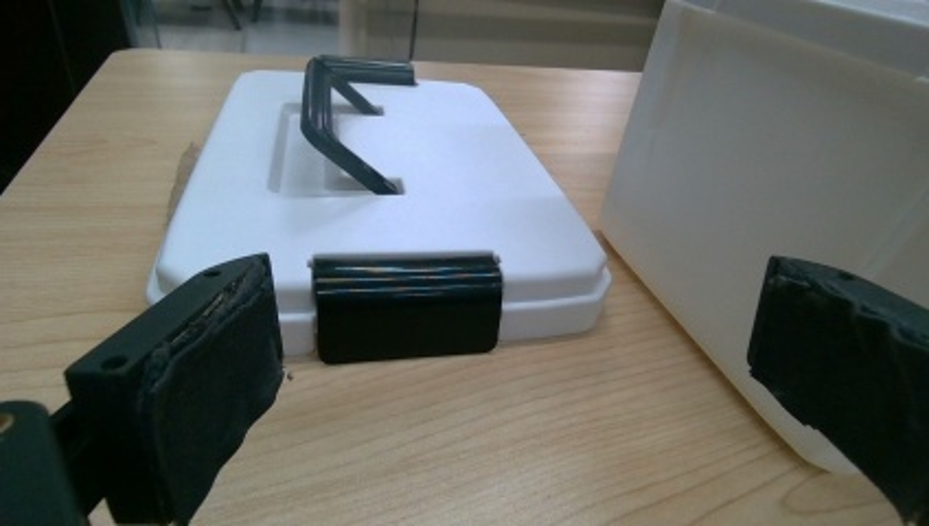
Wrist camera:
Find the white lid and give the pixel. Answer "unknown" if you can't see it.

(x=439, y=165)

